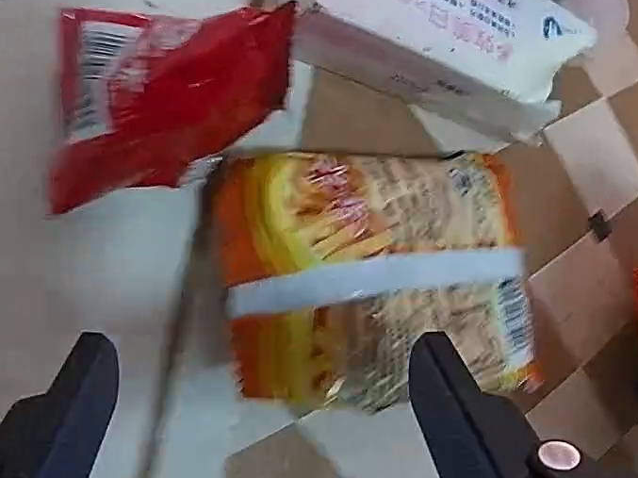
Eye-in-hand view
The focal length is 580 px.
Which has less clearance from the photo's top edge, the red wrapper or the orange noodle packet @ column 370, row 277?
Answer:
the red wrapper
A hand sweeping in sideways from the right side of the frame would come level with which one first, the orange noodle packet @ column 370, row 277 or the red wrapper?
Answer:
the orange noodle packet
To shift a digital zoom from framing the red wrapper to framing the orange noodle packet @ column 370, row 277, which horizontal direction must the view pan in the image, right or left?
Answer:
right
